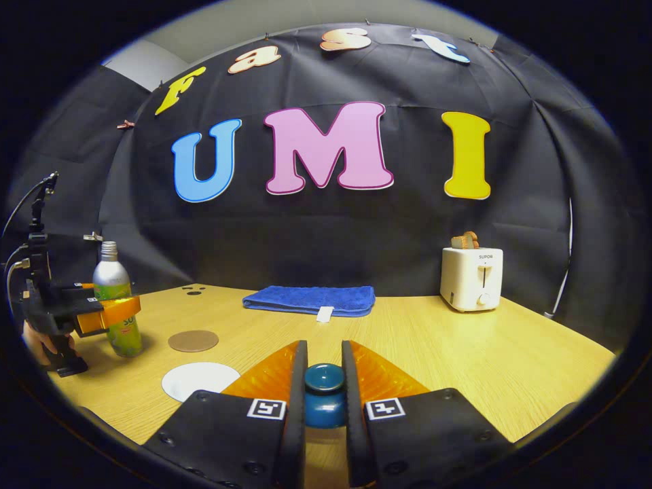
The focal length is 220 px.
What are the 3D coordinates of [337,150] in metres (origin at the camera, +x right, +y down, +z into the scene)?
(0.035, -0.311, 0.580)

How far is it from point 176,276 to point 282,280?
0.515 metres

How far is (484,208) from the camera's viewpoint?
1.685ft

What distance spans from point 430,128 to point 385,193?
27.7 cm

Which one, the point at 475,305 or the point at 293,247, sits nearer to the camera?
the point at 475,305

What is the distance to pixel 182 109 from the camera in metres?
0.619

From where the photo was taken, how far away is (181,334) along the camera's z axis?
32.1 cm

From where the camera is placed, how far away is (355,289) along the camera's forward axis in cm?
64.6

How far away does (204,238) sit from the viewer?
2.404ft

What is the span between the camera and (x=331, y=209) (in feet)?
2.069

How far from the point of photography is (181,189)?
68.2 centimetres

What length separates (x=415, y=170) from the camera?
0.545 meters

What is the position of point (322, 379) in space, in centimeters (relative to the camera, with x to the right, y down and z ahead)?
(-0.2, 8.0, 9.3)

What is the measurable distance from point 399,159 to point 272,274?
57.4 centimetres

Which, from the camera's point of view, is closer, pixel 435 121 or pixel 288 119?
pixel 435 121

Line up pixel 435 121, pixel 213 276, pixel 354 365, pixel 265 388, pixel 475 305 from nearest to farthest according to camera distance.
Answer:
pixel 265 388, pixel 354 365, pixel 475 305, pixel 435 121, pixel 213 276

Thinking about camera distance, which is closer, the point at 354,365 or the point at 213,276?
the point at 354,365

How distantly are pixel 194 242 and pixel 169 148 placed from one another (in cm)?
48.3

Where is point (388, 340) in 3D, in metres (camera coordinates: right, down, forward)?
(0.110, 0.191, 0.337)

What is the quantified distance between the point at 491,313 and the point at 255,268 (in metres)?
0.725

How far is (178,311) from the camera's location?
0.462 metres

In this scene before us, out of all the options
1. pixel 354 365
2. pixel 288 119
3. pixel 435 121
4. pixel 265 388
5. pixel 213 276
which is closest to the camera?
pixel 265 388

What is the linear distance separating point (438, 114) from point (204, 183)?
81.8cm
